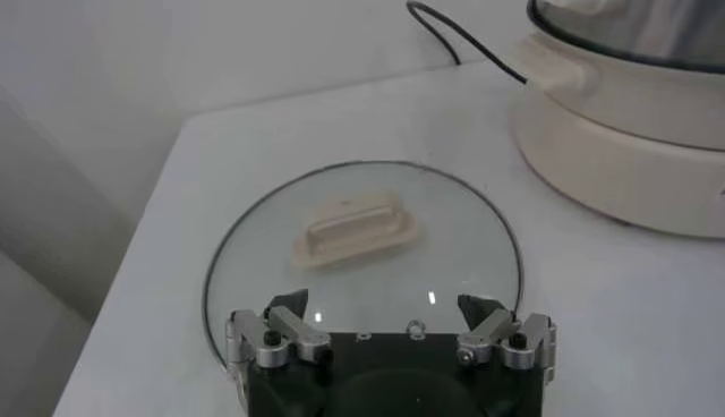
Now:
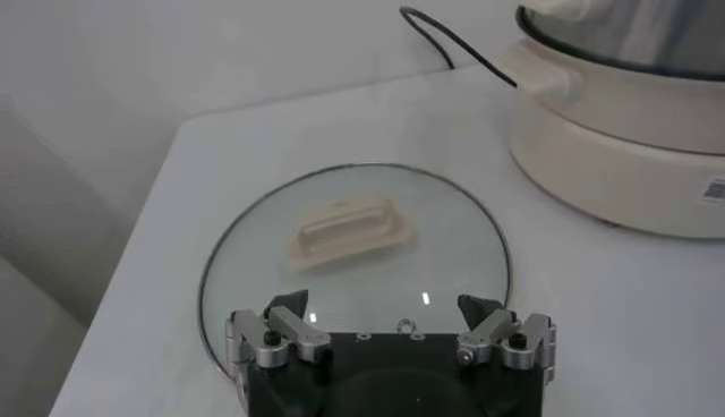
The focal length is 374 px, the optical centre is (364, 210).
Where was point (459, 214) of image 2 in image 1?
[467, 212]
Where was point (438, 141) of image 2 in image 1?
[445, 138]
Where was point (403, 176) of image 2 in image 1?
[410, 173]
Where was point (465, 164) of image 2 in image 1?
[472, 162]
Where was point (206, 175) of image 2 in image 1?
[210, 172]
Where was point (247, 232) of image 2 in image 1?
[252, 230]
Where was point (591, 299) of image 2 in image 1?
[604, 300]
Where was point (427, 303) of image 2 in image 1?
[433, 302]
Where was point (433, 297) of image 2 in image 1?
[437, 296]
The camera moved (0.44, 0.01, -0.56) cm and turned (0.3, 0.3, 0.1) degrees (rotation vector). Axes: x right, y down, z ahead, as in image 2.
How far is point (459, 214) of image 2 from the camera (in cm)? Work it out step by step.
In image 1: (467, 212)
Lens distortion: small
Without the rotation = (467, 212) rotated by (-0.3, -0.3, -0.1) degrees = (465, 214)
Disparity in x = 465 - 459 = 6 px, too small to triangulate
Depth by eye: about 37.2 cm
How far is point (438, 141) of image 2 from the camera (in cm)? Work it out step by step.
In image 1: (445, 138)
Lens distortion: small
Without the rotation = (445, 138) rotated by (-0.3, -0.3, -0.1) degrees = (443, 140)
Disparity in x = 443 - 438 = 5 px, too small to triangulate
Depth by eye: about 47.5 cm
